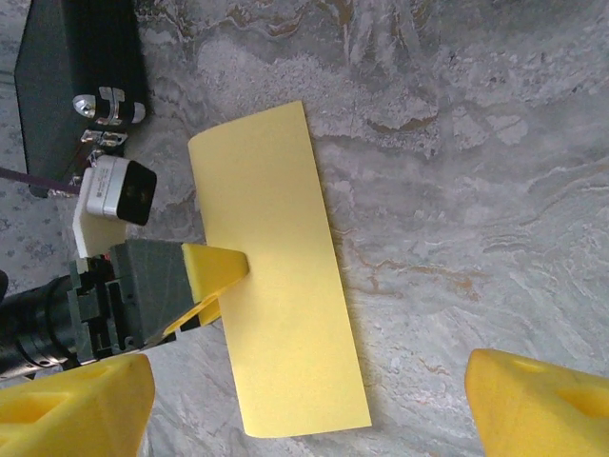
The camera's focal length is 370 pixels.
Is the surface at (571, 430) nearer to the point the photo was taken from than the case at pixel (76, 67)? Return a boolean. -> true
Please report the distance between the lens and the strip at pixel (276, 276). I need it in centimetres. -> 24.4 centimetres
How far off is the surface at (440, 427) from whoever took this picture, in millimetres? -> 189 millimetres
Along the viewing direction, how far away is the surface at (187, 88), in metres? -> 0.332 metres
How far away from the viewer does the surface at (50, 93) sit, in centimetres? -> 39.7 centimetres
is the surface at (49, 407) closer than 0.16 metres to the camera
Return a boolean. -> true
